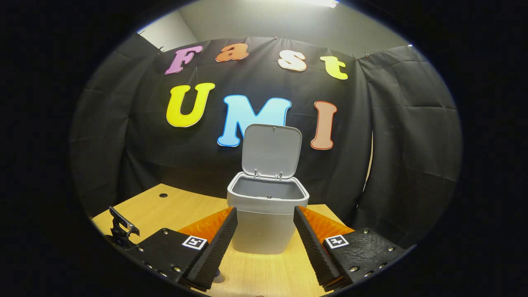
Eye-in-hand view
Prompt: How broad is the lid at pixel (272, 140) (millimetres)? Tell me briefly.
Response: Measured across, the lid at pixel (272, 140) comes to 188 millimetres.

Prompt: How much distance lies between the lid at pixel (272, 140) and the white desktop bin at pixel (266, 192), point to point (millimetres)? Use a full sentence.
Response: distance from the lid at pixel (272, 140) to the white desktop bin at pixel (266, 192) is roughly 206 millimetres

